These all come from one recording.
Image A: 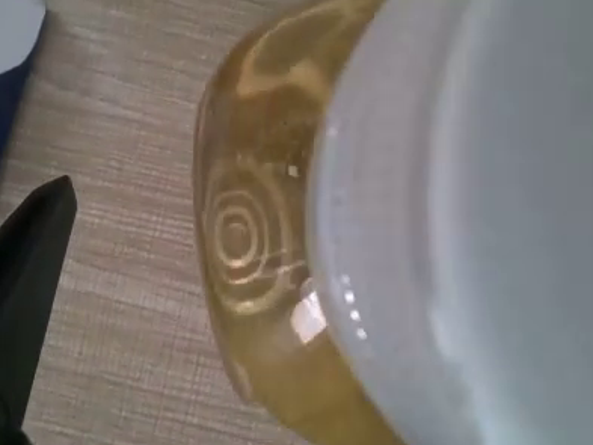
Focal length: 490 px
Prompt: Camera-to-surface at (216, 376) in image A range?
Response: Approximately 17.4 centimeters.

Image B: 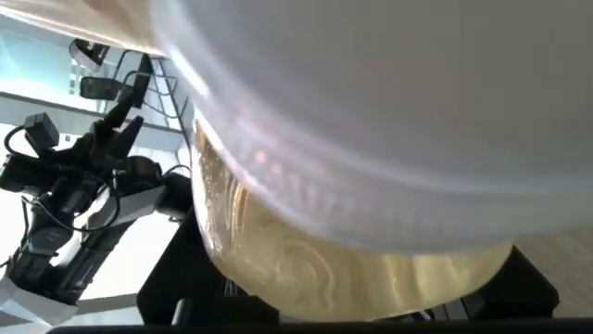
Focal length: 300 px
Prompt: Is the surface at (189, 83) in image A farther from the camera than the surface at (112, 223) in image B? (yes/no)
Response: No.

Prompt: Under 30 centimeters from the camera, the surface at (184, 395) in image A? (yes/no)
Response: Yes.

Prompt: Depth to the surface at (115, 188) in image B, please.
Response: Approximately 64.1 centimeters.

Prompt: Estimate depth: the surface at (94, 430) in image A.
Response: Approximately 16.7 centimeters.

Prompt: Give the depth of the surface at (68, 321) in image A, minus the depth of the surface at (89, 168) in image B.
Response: -46.1 centimeters.

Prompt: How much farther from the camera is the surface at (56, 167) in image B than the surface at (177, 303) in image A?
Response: 43.9 centimeters.

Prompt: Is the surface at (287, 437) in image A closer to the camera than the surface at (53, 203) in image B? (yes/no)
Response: Yes.

